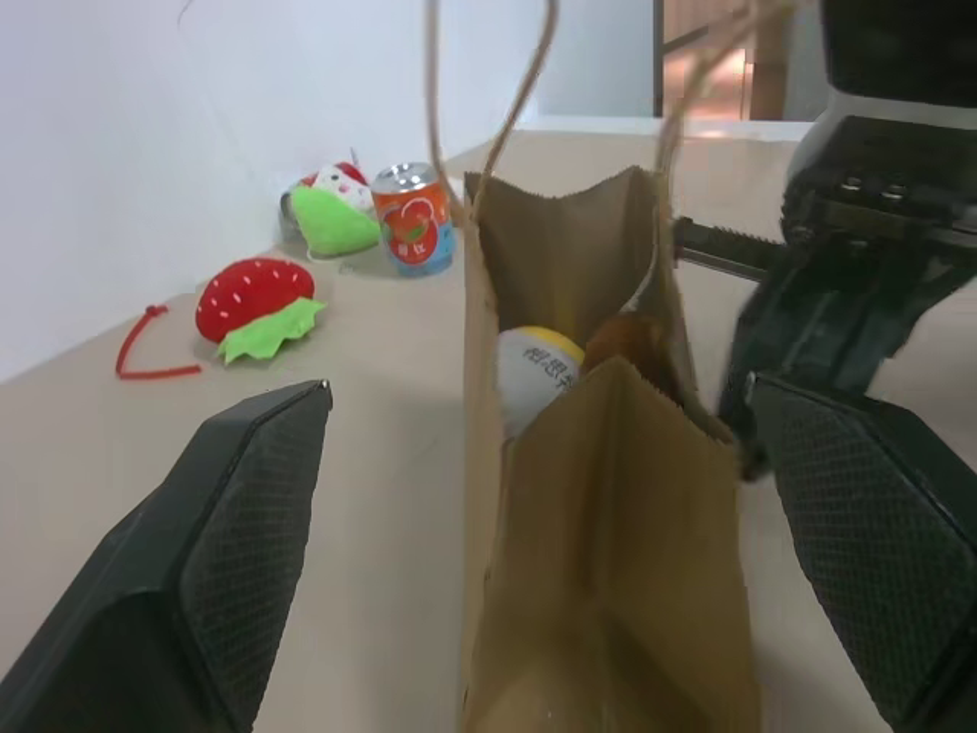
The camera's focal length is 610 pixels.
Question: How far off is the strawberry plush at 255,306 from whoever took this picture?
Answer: Around 46.6 centimeters

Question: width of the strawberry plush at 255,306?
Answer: Around 9.2 centimeters

